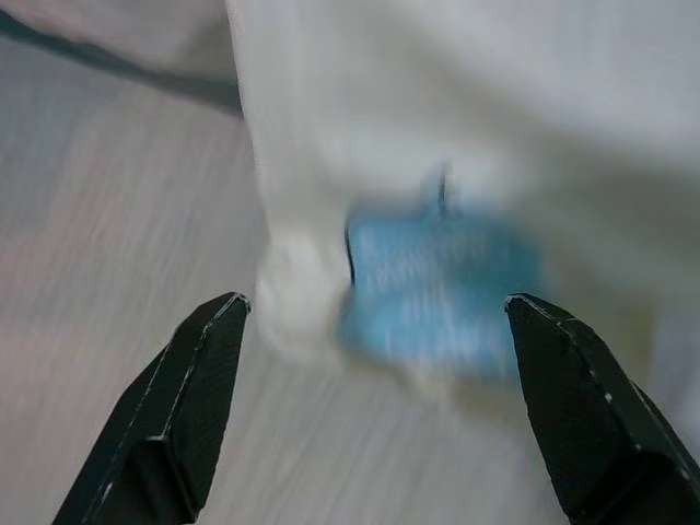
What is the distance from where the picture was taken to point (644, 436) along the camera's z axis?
73 millimetres

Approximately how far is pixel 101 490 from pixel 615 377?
0.078 metres

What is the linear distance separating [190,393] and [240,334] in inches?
1.20

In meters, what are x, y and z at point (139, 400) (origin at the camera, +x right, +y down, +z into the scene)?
(-0.036, 0.023, 0.074)

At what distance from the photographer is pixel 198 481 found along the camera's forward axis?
77mm

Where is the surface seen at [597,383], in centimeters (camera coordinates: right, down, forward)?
(3.9, 2.0, 7.1)

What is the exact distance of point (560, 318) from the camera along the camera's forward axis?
0.085m

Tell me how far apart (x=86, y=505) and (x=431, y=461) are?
17.81 inches

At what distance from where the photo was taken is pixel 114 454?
2.53 inches

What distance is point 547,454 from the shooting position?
101 millimetres

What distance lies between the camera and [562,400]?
8.1 cm

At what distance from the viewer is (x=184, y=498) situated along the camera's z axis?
0.074m

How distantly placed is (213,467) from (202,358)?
0.075 ft

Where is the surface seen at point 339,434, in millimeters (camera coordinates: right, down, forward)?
(-15, 194, 497)

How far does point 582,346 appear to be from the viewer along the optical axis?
7.6 centimetres

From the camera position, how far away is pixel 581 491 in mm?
77
